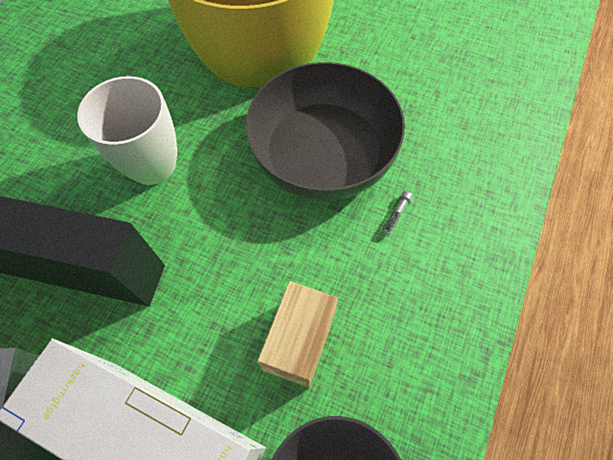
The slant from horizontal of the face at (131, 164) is 85 degrees.
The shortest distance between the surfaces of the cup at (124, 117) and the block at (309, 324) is 0.163 m.
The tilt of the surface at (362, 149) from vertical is 90 degrees.
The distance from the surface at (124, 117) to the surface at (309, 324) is 0.264 m.
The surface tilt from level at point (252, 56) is 83 degrees.
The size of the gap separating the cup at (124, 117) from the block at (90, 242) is 0.063 m.
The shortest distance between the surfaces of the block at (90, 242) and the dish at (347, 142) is 0.117 m.
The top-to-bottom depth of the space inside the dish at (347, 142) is 0.041 m.
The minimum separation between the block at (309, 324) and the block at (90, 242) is 0.113 m.
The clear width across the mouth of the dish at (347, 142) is 0.142 m.
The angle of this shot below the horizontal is 65 degrees.
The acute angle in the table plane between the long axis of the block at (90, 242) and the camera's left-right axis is 13 degrees.
